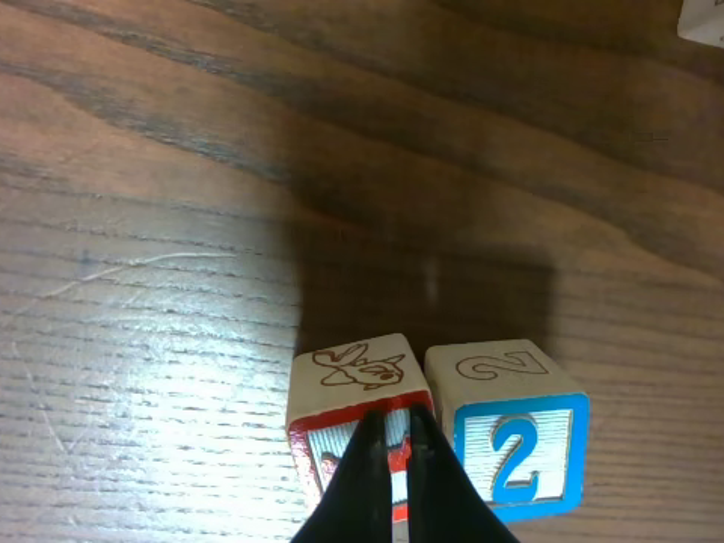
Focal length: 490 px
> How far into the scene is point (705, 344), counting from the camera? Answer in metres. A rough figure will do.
0.14
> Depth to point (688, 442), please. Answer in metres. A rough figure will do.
0.14
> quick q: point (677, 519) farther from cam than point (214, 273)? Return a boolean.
true
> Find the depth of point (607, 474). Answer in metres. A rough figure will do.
0.14
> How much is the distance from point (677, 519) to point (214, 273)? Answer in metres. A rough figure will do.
0.16
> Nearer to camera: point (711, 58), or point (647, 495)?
point (711, 58)
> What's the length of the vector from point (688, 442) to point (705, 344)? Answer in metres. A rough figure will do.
0.03
